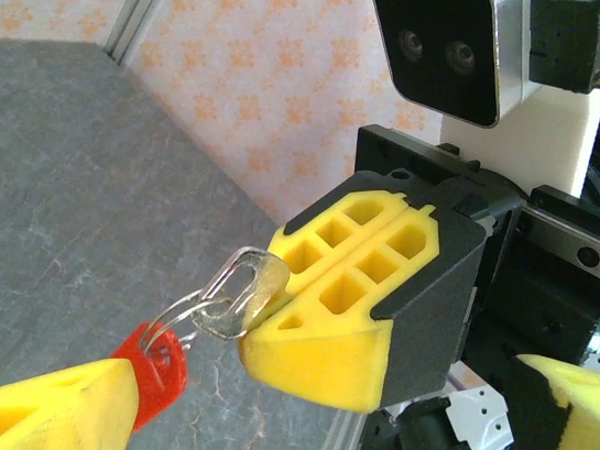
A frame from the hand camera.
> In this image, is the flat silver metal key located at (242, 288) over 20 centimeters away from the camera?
no
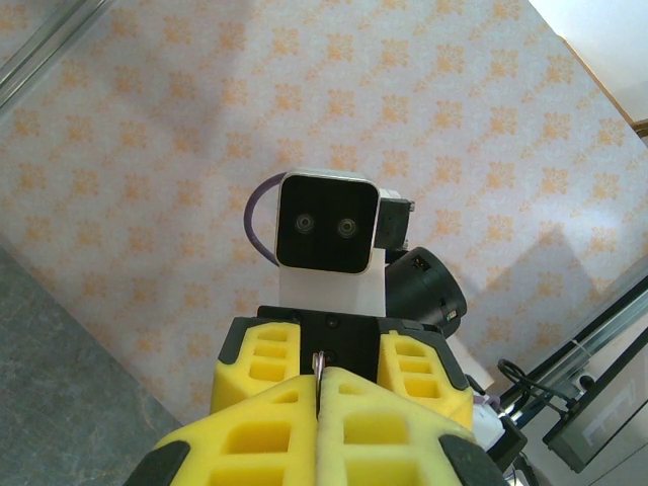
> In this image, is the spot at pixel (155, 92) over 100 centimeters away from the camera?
no
